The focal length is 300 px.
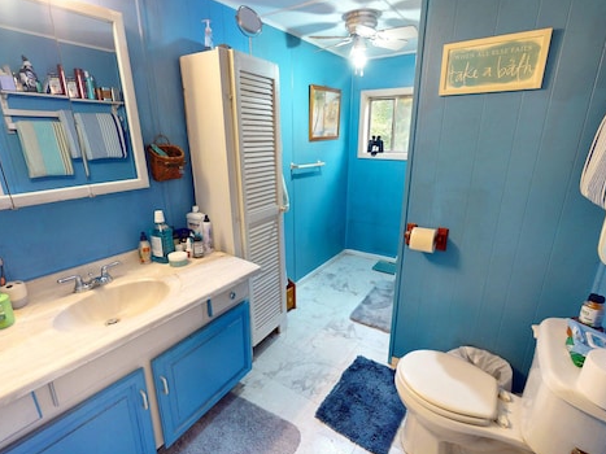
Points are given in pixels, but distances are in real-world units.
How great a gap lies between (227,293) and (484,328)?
1268 mm

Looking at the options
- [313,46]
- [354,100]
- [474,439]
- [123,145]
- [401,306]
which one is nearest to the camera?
[474,439]

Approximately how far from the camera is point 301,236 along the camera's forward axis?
110 inches

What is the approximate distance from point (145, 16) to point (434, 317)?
2.03 m

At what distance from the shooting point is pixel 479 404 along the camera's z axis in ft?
3.76

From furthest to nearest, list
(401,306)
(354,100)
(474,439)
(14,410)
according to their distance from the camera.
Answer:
(354,100) > (401,306) > (474,439) > (14,410)

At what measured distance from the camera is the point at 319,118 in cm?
270

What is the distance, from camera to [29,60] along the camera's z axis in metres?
1.07

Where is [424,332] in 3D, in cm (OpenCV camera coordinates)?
(68, 59, 166)

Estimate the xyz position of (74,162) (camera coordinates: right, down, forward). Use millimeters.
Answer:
(-920, -259, 1214)

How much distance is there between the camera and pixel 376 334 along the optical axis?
219 cm

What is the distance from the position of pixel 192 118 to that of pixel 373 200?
2227 mm

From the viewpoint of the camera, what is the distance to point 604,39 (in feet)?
3.40

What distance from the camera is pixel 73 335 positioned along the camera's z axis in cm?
97

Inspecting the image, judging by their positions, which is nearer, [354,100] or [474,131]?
[474,131]

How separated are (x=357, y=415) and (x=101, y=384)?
3.92ft

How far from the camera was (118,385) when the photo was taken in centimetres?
102

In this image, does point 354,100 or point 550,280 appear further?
point 354,100

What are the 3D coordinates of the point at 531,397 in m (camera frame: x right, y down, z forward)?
(0.82, 0.61, 1.08)

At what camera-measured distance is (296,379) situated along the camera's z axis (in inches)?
70.4

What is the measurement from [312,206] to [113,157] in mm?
1788

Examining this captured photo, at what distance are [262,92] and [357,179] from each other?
1.89 m

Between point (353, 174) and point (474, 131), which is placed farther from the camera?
point (353, 174)
